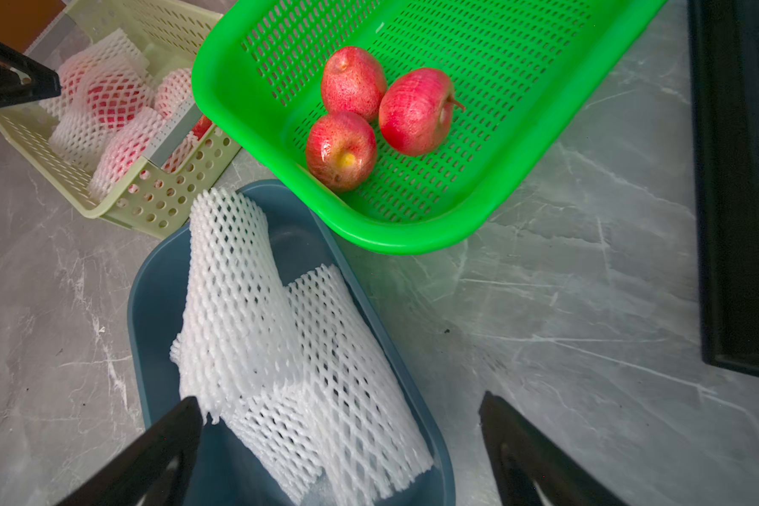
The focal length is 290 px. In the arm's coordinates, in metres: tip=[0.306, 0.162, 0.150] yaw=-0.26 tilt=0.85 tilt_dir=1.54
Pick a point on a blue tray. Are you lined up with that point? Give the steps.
Blue tray: at (233, 482)
Where the gripper would land if lowered vertically: (378, 390)
Offset right in the image ≈ -0.116 m
Offset up in the image ≈ -0.065 m
Image right, in the arm's axes = (cos(yaw), sin(yaw)) = (cos(-0.26), sin(-0.26)) = (0.966, -0.257)
Image up, in the arm's axes = (-sin(yaw), cos(yaw)) = (0.257, 0.966)
Move = offset right * image right + offset up * image up = -0.116 * (0.966, -0.257) + (-0.065) * (0.257, 0.966) = (-0.129, -0.033) m
Goal = tip + move = (0.306, 0.162) + (-0.129, -0.033) = (0.177, 0.129) m
Distance to move = sqrt((-0.129)^2 + (-0.033)^2) = 0.133 m
Lined up (within 0.02 m)? 0.133 >= 0.02, so no
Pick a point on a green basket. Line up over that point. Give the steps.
Green basket: at (525, 55)
Where the gripper would land if lowered vertically: (378, 390)
Offset right in the image ≈ 0.143 m
Offset up in the image ≈ 0.271 m
Image right, in the arm's axes = (cos(yaw), sin(yaw)) = (cos(-0.26), sin(-0.26)) = (0.966, -0.257)
Image up, in the arm's axes = (-sin(yaw), cos(yaw)) = (0.257, 0.966)
Move = offset right * image right + offset up * image up = 0.143 * (0.966, -0.257) + 0.271 * (0.257, 0.966) = (0.208, 0.225) m
Goal = tip + move = (0.306, 0.162) + (0.208, 0.225) = (0.514, 0.387) m
Distance to move = sqrt(0.208^2 + 0.225^2) = 0.306 m
Lined up already (within 0.02 m)? 0.306 >= 0.02, so no
